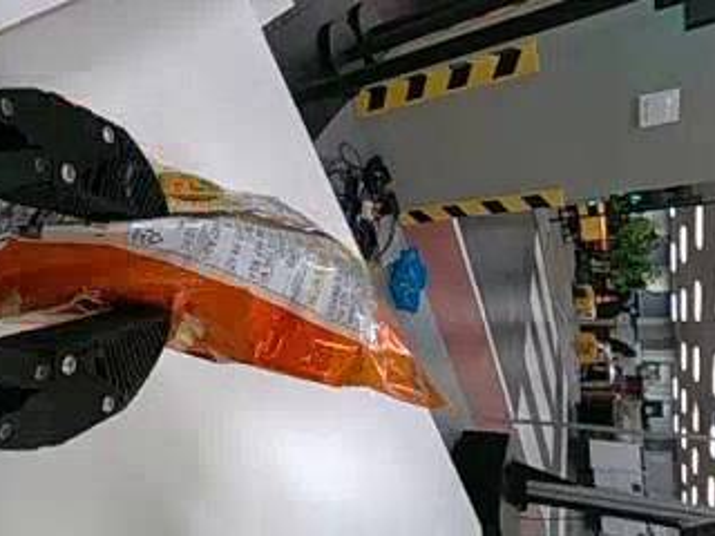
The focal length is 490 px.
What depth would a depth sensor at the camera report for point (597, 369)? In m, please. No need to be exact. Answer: 10.2 m
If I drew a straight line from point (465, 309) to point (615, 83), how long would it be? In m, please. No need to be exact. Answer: 1.8 m
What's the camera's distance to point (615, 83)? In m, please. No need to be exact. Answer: 1.9 m
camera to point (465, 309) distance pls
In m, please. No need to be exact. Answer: 3.4 m
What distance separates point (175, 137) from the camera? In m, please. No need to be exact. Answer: 0.3 m
